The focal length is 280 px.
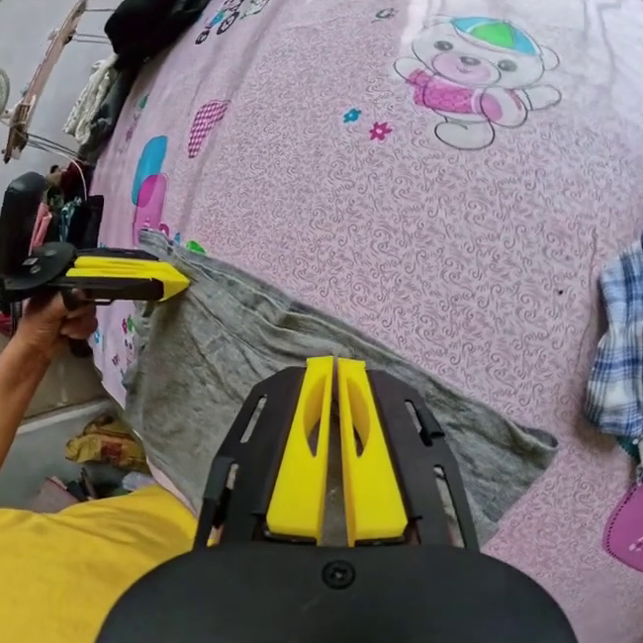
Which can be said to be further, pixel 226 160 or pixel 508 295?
pixel 226 160

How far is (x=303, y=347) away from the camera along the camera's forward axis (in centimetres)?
20.4

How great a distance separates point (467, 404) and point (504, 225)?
0.11 m

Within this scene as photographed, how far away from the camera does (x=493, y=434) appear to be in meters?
0.14

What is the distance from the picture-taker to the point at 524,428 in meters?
0.13

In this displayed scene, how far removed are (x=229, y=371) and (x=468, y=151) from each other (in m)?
0.26

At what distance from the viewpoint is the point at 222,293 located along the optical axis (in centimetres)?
26.0

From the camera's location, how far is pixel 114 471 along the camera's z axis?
1.67m

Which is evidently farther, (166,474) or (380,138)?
(166,474)

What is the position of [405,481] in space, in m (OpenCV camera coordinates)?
(0.022, 0.041, 0.062)

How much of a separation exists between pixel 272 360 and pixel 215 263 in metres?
0.12

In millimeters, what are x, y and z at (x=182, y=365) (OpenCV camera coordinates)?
(-167, 49, 307)

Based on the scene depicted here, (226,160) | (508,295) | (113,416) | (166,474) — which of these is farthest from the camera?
(113,416)

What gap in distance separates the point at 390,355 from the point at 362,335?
0.03m

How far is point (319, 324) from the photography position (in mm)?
201

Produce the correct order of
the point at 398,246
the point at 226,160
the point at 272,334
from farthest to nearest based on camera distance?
1. the point at 226,160
2. the point at 272,334
3. the point at 398,246

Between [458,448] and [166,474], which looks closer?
[458,448]

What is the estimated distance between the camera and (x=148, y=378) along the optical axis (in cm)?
35.1

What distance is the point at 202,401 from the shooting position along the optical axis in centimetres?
29.4

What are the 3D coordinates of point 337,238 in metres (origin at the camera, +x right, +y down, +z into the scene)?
(0.012, -0.060, 0.197)

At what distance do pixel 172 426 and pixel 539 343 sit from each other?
16.33 inches

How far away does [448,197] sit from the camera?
0.512 feet

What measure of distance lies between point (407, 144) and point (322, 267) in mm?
106
